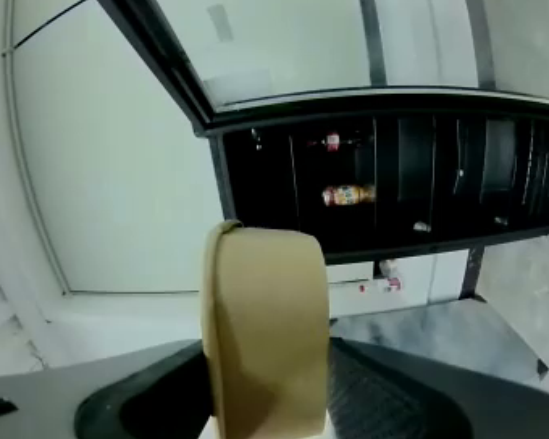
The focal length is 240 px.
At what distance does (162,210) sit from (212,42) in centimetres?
109.2

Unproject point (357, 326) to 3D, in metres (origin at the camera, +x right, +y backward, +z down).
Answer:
(0.376, -1.017, 0.484)

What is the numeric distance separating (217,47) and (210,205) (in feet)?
3.12

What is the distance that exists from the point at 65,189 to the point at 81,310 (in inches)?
31.45

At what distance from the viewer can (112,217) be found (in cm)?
127.2

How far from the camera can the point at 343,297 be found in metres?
1.17

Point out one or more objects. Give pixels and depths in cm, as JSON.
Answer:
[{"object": "container", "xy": [264, 334], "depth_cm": 8.4}, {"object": "fridge shelves", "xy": [398, 196], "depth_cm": 82.9}]

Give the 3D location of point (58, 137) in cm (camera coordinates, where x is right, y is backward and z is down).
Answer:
(-129.4, -114.1, -49.5)

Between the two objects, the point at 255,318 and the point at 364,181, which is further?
the point at 364,181

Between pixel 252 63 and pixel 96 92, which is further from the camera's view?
pixel 96 92

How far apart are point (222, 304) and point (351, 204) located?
2.520ft

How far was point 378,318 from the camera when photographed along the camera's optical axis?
104.8cm

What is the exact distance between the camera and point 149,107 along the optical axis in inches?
41.97

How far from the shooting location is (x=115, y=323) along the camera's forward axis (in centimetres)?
124.7

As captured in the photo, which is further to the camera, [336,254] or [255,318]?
[336,254]

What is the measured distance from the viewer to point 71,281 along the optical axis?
1.47 meters

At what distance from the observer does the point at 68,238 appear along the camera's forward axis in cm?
135.2

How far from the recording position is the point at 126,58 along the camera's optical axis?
3.248 feet
